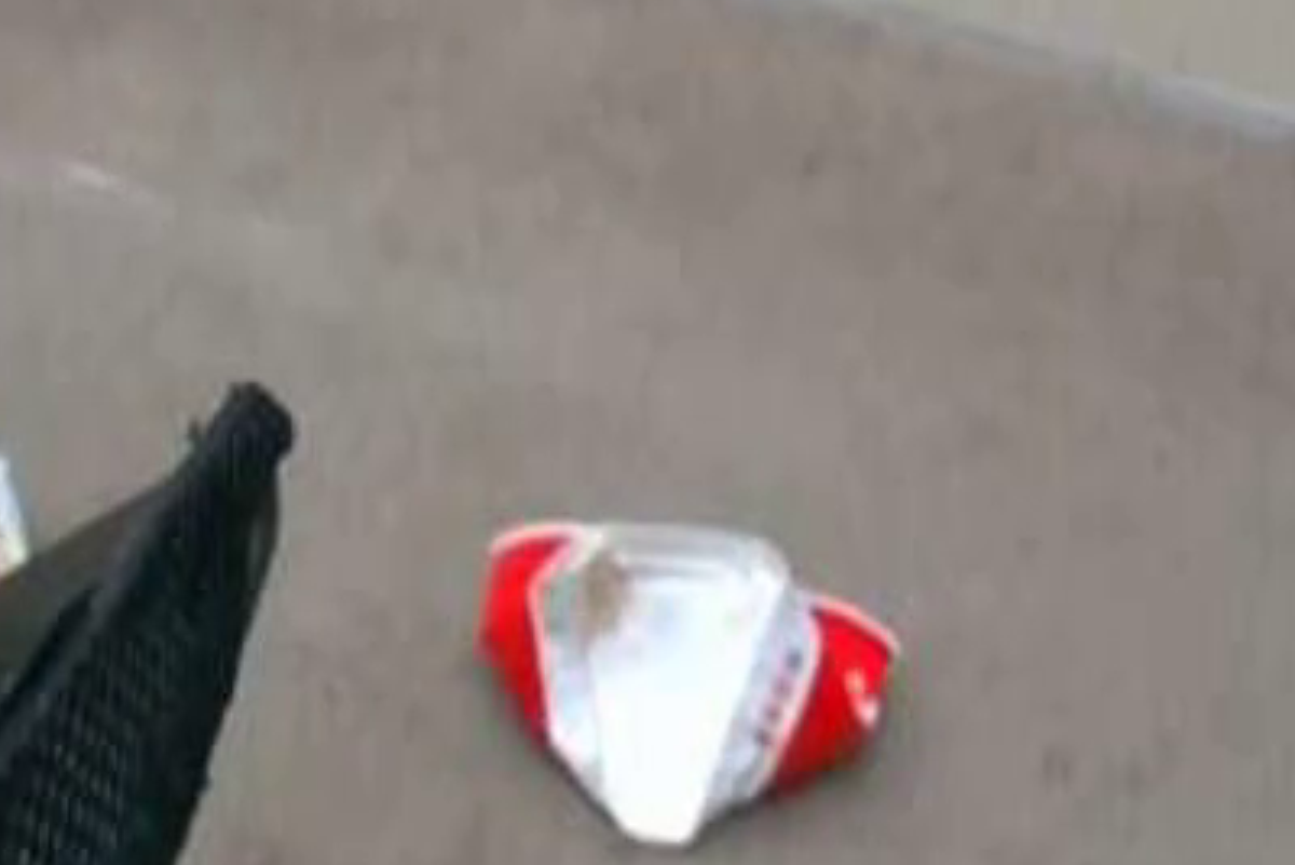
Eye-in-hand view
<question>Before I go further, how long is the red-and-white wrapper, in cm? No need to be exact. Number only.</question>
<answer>15</answer>
